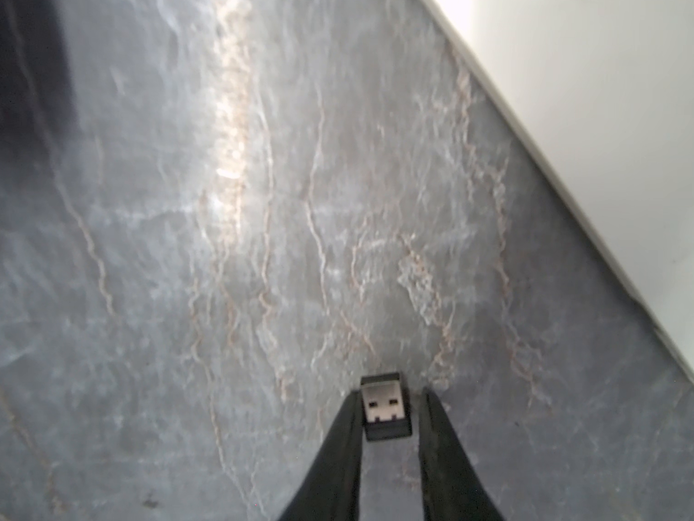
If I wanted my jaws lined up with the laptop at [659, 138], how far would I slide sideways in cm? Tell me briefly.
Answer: 5.1 centimetres right.
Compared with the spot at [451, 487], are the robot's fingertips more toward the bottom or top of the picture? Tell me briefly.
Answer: The robot's fingertips are nearer the top of the picture than the spot at [451, 487].
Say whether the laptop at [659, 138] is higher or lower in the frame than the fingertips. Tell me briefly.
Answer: In the frame, the laptop at [659, 138] appears higher than the fingertips.
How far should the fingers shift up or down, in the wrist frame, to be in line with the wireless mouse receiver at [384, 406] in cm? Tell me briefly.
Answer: Around 0.7 centimetres up, I think.
